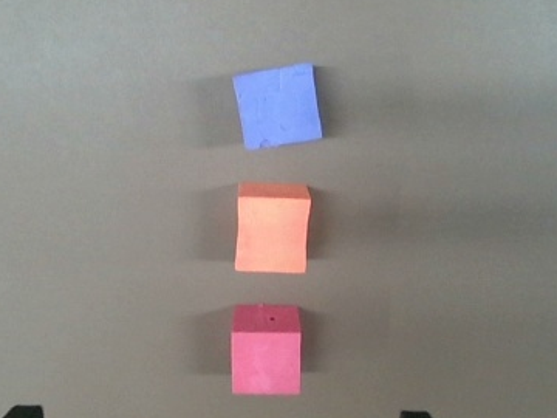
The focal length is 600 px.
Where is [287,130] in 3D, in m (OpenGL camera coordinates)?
(0.006, 0.061, -0.473)

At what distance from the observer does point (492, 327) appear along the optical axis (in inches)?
22.86

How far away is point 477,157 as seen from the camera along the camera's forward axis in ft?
1.781

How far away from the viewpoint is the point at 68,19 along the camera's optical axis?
50.3cm

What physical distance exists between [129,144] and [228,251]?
0.132m

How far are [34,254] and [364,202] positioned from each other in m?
0.308

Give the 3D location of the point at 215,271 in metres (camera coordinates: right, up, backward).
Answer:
(-0.059, -0.059, -0.559)

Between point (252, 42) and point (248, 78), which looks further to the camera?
point (252, 42)

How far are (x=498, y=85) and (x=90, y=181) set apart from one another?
37.1 centimetres

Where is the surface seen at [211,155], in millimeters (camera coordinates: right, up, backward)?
(-60, 47, -534)

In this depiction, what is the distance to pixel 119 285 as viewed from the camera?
0.559 metres

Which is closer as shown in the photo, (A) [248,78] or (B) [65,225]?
(A) [248,78]

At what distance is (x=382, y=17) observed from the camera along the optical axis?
0.513 m

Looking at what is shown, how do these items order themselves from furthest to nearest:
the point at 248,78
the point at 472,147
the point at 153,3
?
the point at 472,147
the point at 153,3
the point at 248,78

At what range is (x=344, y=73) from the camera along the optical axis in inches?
20.57

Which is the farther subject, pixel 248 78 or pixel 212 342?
pixel 212 342

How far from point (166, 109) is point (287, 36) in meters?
0.121

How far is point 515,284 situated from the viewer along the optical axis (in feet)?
1.875

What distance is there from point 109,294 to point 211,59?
0.237 metres

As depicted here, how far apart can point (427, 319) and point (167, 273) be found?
251 millimetres

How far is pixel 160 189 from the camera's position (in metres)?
0.540

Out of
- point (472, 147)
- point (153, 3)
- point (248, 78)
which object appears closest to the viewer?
point (248, 78)

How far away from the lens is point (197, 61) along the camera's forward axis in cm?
51.5
